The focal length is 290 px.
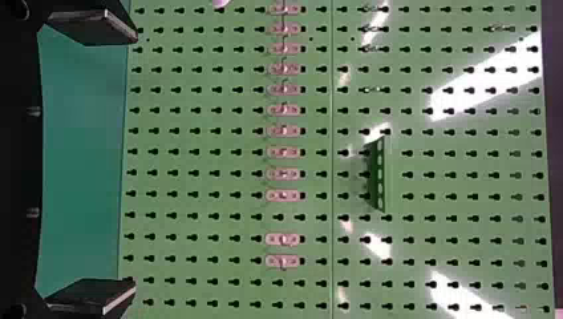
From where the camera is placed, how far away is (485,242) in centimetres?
64.6

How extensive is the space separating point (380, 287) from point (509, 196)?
36.3 centimetres

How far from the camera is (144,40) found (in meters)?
0.69

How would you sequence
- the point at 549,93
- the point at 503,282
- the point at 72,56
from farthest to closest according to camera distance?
the point at 549,93 > the point at 503,282 > the point at 72,56

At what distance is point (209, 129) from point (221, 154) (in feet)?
0.22

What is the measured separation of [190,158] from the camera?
2.216 ft

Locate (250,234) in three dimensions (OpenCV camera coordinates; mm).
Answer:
(-75, 167, 661)

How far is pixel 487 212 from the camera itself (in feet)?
2.13

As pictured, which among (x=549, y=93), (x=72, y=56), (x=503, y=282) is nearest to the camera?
(x=72, y=56)

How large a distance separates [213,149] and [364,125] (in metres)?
0.36

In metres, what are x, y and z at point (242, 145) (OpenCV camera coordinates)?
(-0.095, -0.039, 0.674)

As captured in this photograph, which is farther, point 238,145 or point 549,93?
point 549,93

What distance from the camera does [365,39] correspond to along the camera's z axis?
681 millimetres

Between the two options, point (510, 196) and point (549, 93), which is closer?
point (510, 196)

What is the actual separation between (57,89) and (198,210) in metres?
0.35

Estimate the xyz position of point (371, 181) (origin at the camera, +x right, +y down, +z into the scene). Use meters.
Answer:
(0.200, 0.044, 0.651)

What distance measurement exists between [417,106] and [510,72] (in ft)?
0.81

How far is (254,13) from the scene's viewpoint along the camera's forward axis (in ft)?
2.27

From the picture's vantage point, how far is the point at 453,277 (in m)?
0.64

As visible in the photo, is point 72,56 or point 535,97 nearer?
point 72,56

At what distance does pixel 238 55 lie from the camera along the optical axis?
0.69m

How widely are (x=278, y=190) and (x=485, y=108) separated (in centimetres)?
52.1

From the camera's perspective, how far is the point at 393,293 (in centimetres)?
64.4
